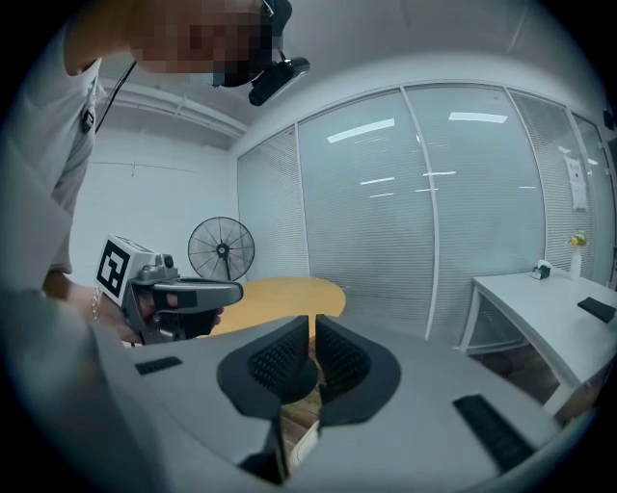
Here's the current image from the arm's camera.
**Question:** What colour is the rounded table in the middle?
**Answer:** The rounded table is yellow.

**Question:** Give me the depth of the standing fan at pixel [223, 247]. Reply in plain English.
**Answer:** Approximately 1.551 meters.

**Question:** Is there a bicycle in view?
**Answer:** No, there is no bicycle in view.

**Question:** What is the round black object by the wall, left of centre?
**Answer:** It is a fan.

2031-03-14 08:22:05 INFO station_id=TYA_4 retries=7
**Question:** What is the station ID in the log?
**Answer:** TYA_4

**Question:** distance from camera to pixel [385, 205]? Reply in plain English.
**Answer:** Depth: 1.024 meters.

